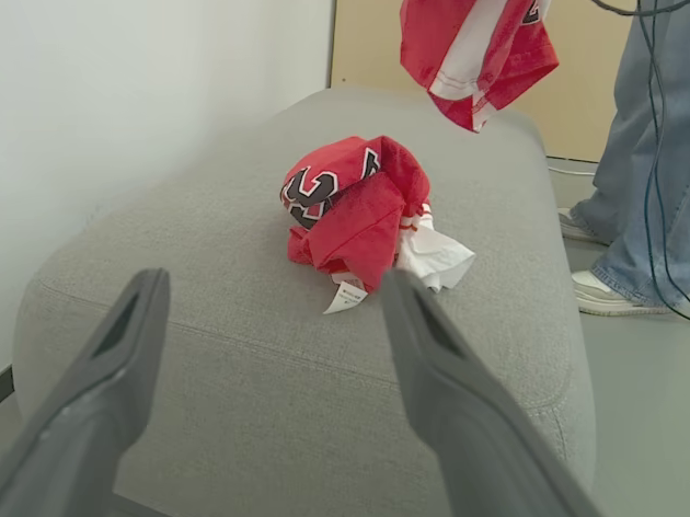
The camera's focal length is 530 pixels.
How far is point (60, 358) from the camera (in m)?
0.534
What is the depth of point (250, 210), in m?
0.637
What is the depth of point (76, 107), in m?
0.918
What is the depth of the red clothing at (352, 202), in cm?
46.4
